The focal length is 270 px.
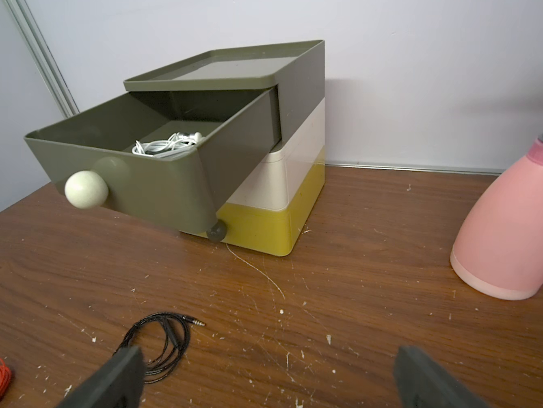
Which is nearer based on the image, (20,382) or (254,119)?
(254,119)

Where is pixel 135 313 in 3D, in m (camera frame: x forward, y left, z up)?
(0.339, 0.175, -0.130)

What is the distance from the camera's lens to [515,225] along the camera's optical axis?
0.866 ft

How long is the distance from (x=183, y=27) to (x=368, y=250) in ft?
1.67

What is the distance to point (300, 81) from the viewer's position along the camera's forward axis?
325 mm

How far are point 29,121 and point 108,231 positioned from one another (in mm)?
405

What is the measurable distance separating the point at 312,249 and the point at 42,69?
78.3cm

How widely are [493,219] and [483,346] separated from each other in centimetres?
11.4

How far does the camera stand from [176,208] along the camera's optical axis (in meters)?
0.20

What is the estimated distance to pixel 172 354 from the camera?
28.6cm

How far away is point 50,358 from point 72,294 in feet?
0.32

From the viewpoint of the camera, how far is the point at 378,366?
261 millimetres

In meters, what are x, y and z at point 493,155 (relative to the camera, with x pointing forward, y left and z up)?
(0.486, -0.377, 0.078)

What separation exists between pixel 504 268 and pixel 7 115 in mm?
938

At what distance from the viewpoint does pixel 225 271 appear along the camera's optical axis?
1.228 ft

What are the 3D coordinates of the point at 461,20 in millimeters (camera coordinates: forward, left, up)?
(408, -270, 245)

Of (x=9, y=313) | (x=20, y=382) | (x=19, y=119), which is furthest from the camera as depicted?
(x=19, y=119)

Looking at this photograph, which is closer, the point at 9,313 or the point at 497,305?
the point at 497,305

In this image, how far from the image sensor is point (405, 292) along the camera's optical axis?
32.1cm

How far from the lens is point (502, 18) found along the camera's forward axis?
1.294 feet

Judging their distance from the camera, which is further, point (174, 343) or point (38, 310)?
point (38, 310)

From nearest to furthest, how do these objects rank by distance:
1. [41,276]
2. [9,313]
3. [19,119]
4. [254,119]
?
[254,119]
[9,313]
[41,276]
[19,119]

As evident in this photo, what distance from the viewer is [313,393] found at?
24.8cm
